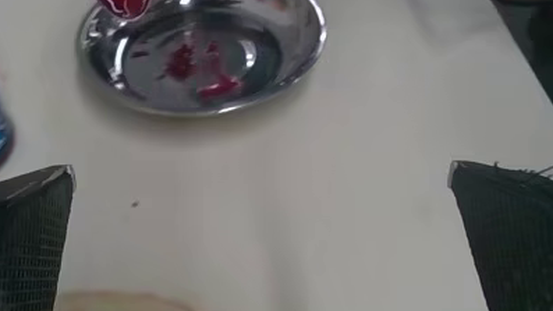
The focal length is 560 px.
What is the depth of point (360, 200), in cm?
25.5
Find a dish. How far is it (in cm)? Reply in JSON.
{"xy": [296, 31], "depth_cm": 32.3}
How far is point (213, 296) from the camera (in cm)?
22.6
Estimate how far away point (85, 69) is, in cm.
30.0
